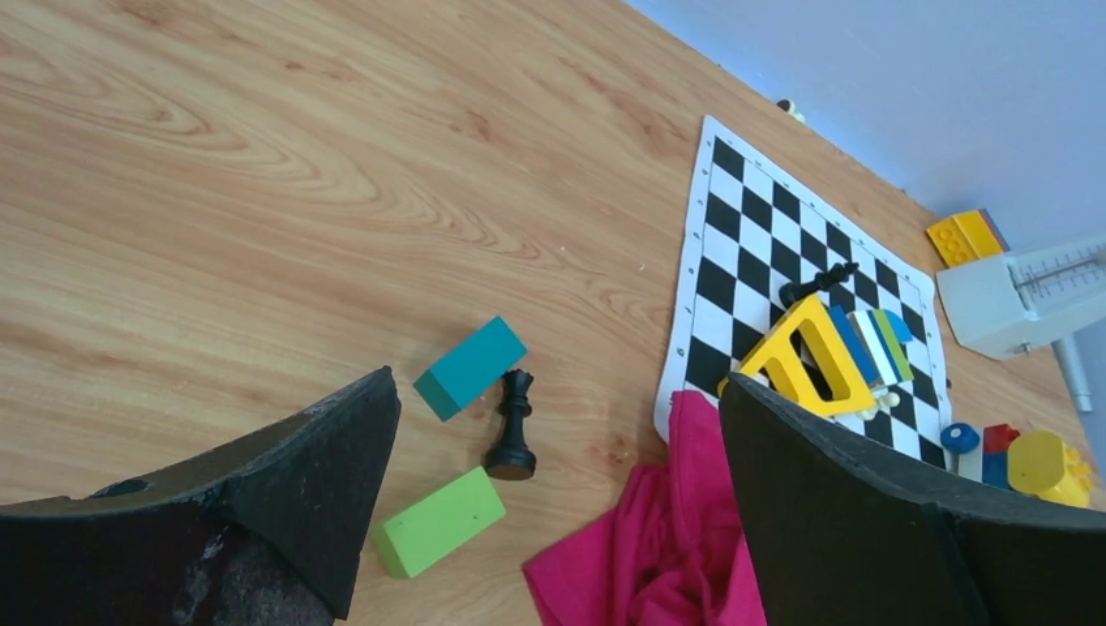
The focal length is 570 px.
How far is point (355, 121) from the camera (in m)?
0.322
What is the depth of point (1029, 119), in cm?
61.8
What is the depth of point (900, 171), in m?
0.701
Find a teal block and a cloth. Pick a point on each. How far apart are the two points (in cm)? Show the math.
Teal block: at (478, 361), depth ≈ 27.3 cm
Cloth: at (655, 567), depth ≈ 28.6 cm
Offset in the image plane ≈ 13.8 cm
Depth offset = 28.6 - 27.3 = 1.3 cm
Straight-line distance = √(offset in the image plane² + depth offset²) = √(13.8² + 1.3²) = 13.9 cm
